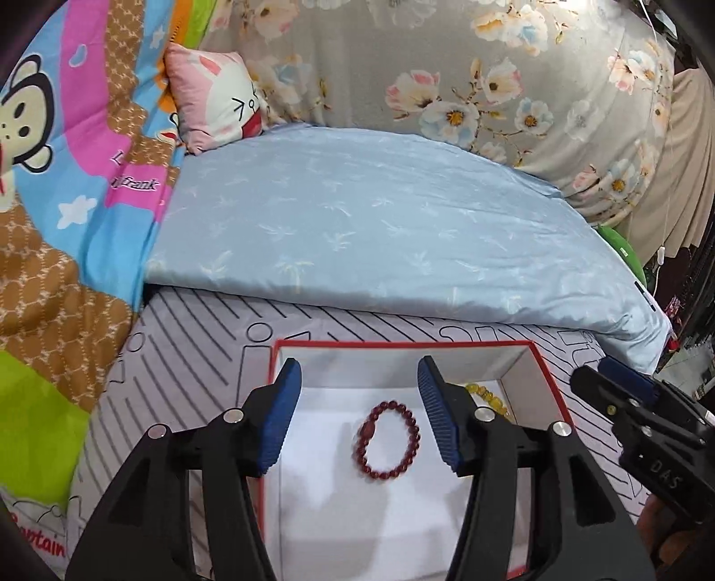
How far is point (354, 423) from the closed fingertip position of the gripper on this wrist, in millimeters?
105

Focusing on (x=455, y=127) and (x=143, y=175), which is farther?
(x=455, y=127)

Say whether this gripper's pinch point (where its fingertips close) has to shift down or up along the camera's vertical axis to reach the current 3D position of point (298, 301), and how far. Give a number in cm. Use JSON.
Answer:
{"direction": "up", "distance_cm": 2.4}

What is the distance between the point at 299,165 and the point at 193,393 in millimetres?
498

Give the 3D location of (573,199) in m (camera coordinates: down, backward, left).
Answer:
(-0.391, -0.863, -0.923)

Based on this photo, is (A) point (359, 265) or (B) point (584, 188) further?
(B) point (584, 188)

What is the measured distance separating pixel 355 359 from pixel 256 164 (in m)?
0.497

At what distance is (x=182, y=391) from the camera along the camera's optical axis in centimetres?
19.3

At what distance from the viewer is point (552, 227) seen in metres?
0.598

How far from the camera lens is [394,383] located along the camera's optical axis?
0.230m

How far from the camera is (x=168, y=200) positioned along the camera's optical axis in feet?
1.155

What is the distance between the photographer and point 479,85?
68.0 centimetres

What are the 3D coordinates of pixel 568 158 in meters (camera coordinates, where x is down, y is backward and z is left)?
(-0.528, -0.764, -0.842)

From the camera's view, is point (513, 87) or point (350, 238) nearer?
point (350, 238)

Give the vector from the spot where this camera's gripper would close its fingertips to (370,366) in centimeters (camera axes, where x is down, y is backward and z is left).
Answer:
(2.4, -7.9, -1.0)

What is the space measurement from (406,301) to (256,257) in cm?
17.0

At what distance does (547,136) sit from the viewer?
75.8 cm

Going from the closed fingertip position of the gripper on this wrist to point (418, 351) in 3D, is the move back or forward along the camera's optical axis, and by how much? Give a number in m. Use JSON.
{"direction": "forward", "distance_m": 0.072}

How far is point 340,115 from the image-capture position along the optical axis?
82.5 centimetres

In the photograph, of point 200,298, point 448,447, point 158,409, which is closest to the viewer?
point 448,447

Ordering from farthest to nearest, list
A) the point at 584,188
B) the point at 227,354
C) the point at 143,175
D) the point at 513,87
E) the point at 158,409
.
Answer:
the point at 584,188, the point at 513,87, the point at 143,175, the point at 227,354, the point at 158,409

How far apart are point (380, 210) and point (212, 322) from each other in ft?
0.985

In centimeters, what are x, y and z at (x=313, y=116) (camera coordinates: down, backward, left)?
(-61.2, -82.4, 15.5)

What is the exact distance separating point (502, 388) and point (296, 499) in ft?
0.729

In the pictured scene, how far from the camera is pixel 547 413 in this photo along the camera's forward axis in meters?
0.181

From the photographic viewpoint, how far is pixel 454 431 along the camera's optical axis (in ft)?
0.232

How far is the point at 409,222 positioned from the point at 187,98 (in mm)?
645
